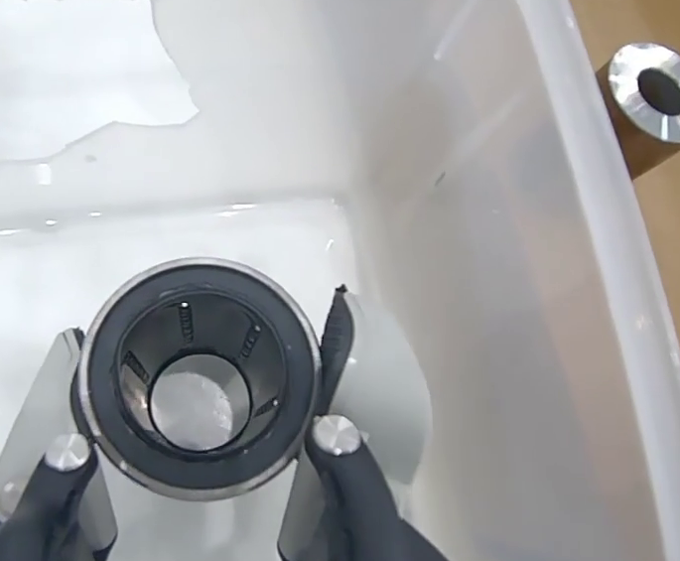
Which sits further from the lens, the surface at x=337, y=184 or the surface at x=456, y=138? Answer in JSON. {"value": "surface at x=337, y=184"}
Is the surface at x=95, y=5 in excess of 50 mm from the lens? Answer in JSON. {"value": true}
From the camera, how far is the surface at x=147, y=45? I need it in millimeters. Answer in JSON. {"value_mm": 109}
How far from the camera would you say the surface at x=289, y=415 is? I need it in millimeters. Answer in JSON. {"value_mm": 99}
